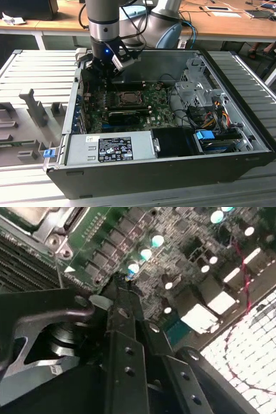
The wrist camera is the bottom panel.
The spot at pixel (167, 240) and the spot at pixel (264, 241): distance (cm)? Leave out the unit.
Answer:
6.6
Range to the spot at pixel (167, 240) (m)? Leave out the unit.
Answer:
0.206
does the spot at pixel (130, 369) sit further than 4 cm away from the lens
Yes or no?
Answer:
yes
